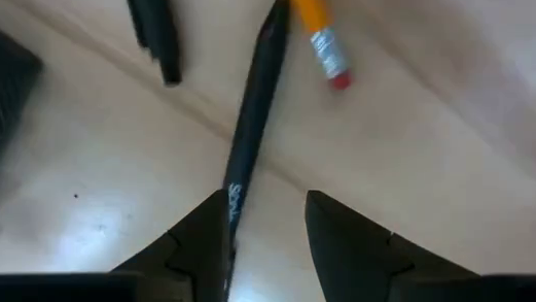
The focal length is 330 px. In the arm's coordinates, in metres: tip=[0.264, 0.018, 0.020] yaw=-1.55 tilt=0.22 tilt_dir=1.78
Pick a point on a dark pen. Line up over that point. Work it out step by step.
Dark pen: at (252, 143)
Going straight down, the gripper lands at: (276, 174)
Gap right in the image ≈ -0.009 m
Gap up in the image ≈ 0.014 m
Image right, in the arm's axes = (cos(yaw), sin(yaw)) = (cos(-1.55), sin(-1.55)) = (0.021, -1.000)
Image up, in the arm's axes = (-sin(yaw), cos(yaw)) = (1.000, 0.021)
Move = gap right · image right + gap up · image up = -0.009 · (0.021, -1.000) + 0.014 · (1.000, 0.021) = (0.014, 0.009) m
Goal = tip + move = (0.264, 0.018) + (0.014, 0.009) = (0.278, 0.027) m
Length of the move = √(0.014² + 0.009²) = 0.017 m
Lined up before moving (within 0.02 m)? 0.017 < 0.02, so yes
